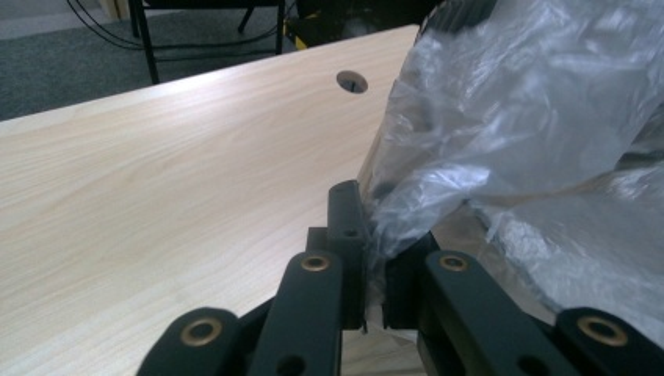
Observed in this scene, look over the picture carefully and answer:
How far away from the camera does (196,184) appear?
350 millimetres

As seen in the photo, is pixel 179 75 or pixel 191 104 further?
pixel 179 75

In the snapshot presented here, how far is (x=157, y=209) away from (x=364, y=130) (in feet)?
0.877

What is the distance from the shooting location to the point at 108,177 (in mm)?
328

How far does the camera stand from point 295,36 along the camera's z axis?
1.598 metres

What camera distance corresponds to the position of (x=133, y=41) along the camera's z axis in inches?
52.51

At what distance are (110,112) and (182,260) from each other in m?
0.194

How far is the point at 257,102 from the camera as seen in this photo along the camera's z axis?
0.434 meters

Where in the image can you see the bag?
(508, 118)

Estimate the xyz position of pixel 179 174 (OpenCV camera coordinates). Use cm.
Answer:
(-15.9, -1.4, 35.1)

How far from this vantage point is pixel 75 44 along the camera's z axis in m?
1.255

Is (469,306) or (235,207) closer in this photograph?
(469,306)

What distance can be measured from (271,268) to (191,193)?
0.112 m

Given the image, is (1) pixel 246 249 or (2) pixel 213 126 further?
(2) pixel 213 126

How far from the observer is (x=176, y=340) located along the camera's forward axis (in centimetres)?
5.2

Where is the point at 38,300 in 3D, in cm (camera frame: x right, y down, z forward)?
(-22.8, 8.7, 26.1)

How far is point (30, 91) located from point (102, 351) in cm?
125.8

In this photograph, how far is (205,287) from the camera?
299 millimetres
